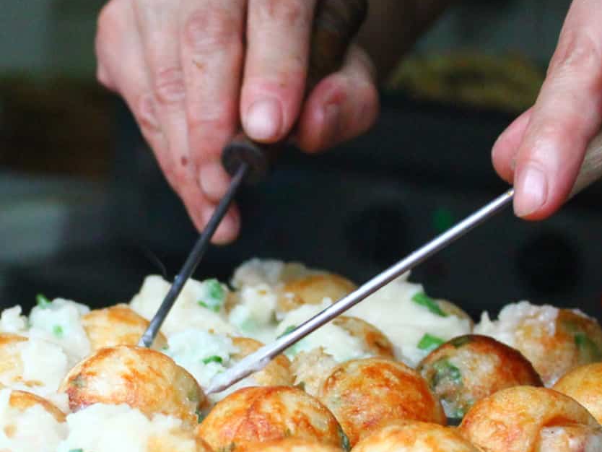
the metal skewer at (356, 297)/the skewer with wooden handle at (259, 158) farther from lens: skewer with wooden handle
